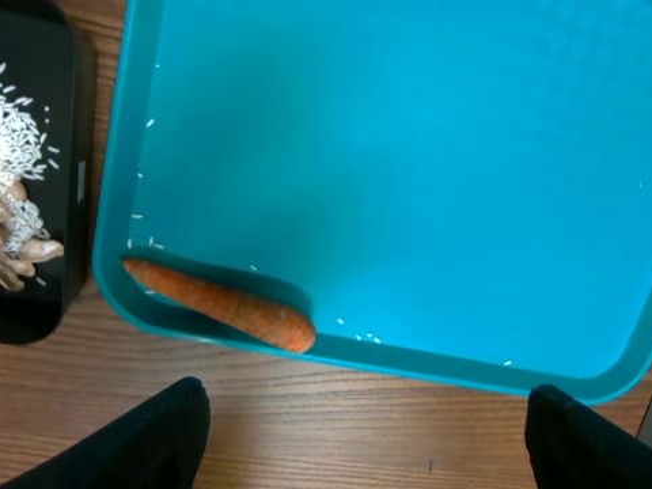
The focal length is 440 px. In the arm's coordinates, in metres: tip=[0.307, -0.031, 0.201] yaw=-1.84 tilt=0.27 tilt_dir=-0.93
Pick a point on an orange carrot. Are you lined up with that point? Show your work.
Orange carrot: pixel (266, 319)
Going straight down, the gripper lands at: (316, 221)
Error right in the image ≈ -0.034 m
Error up in the image ≈ -0.057 m
Image right, in the arm's axes = (cos(yaw), sin(yaw)) = (cos(-1.84), sin(-1.84)) = (-0.266, -0.964)
Image up, in the arm's axes = (-sin(yaw), cos(yaw)) = (0.964, -0.266)
Move = error right × image right + error up × image up = -0.034 × (-0.266, -0.964) + (-0.057) × (0.964, -0.266) = (-0.046, 0.048) m
Target = tip + move = (0.307, -0.031) + (-0.046, 0.048) = (0.261, 0.017) m
Distance to move = √((-0.046)² + 0.048²) = 0.066 m
Lined up (within 0.02 m)? 0.066 ≥ 0.02, so no
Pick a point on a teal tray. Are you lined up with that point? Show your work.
Teal tray: pixel (439, 167)
Going straight down, the gripper lands at: (316, 221)
Error right in the image ≈ 0.083 m
Error up in the image ≈ 0.034 m
Image right, in the arm's axes = (cos(yaw), sin(yaw)) = (cos(-1.84), sin(-1.84)) = (-0.266, -0.964)
Image up, in the arm's axes = (-sin(yaw), cos(yaw)) = (0.964, -0.266)
Move = error right × image right + error up × image up = 0.083 × (-0.266, -0.964) + 0.034 × (0.964, -0.266) = (0.011, -0.089) m
Target = tip + move = (0.307, -0.031) + (0.011, -0.089) = (0.318, -0.120) m
Distance to move = √(0.011² + (-0.089)²) = 0.090 m
Lined up (within 0.02 m)? 0.090 ≥ 0.02, so no
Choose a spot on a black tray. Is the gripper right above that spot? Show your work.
Black tray: pixel (25, 34)
Going straight down, the gripper lands at: (316, 221)
Error right in the image ≈ -0.157 m
Error up in the image ≈ 0.108 m
Image right, in the arm's axes = (cos(yaw), sin(yaw)) = (cos(-1.84), sin(-1.84)) = (-0.266, -0.964)
Image up, in the arm's axes = (-sin(yaw), cos(yaw)) = (0.964, -0.266)
Move = error right × image right + error up × image up = -0.157 × (-0.266, -0.964) + 0.108 × (0.964, -0.266) = (0.146, 0.123) m
Target = tip + move = (0.307, -0.031) + (0.146, 0.123) = (0.453, 0.092) m
Distance to move = √(0.146² + 0.123²) = 0.191 m
Lined up (within 0.02 m)? 0.191 ≥ 0.02, so no
